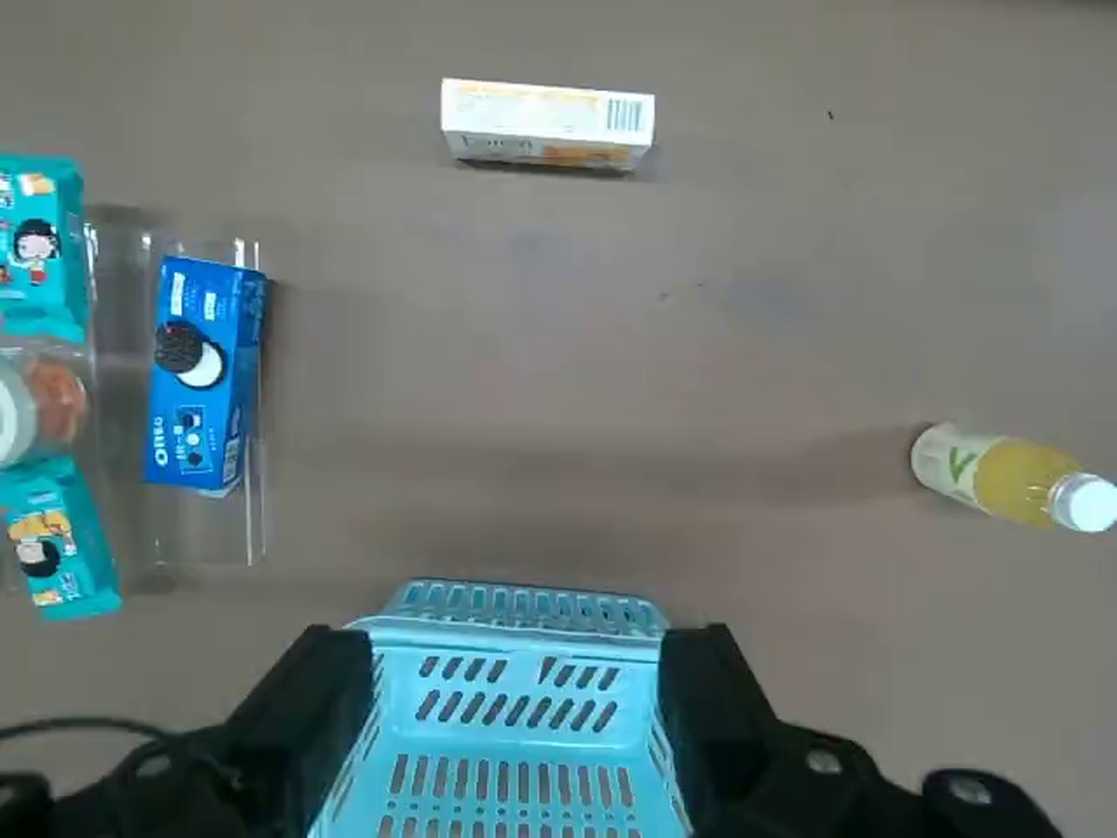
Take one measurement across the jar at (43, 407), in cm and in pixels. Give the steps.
Real span ~ 7.1 cm
Endpoints: (43, 357), (43, 456)
Span in the image = 456 - 357 = 99 px
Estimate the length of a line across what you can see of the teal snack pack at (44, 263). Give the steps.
Real span ~ 12.1 cm
Endpoints: (44, 157), (44, 336)
Span in the image = 336 - 157 = 179 px
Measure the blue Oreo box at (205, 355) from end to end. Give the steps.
Real span ~ 17.4 cm
Endpoints: (194, 487), (213, 263)
Span in the image = sqrt((213 - 194)**2 + (487 - 263)**2) = 225 px
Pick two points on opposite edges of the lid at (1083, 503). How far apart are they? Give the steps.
Real span ~ 3.9 cm
Endpoints: (1083, 473), (1083, 531)
Span in the image = 531 - 473 = 58 px
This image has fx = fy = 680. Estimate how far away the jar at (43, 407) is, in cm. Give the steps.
Distance = focal length * real span / span in the image = 680 * 7.1 / 99 = 48.8 cm
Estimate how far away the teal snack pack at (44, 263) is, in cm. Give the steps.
Distance = focal length * real span / span in the image = 680 * 12.1 / 179 = 46.0 cm
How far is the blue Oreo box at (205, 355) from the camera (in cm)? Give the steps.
Distance = focal length * real span / span in the image = 680 * 17.4 / 225 = 52.6 cm
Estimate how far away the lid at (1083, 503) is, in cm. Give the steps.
Distance = focal length * real span / span in the image = 680 * 3.9 / 58 = 45.7 cm
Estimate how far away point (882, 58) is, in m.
0.588
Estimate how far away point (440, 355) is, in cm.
60.5
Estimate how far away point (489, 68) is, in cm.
57.1
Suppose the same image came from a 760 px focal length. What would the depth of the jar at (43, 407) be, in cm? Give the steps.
Distance = focal length * real span / span in the image = 760 * 7.1 / 99 = 54.5 cm
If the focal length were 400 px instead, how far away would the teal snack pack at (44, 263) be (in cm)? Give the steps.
Distance = focal length * real span / span in the image = 400 * 12.1 / 179 = 27.0 cm
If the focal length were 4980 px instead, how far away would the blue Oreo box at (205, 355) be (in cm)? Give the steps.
Distance = focal length * real span / span in the image = 4980 * 17.4 / 225 = 385.1 cm
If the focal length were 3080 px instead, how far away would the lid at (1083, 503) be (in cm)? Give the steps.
Distance = focal length * real span / span in the image = 3080 * 3.9 / 58 = 207.1 cm
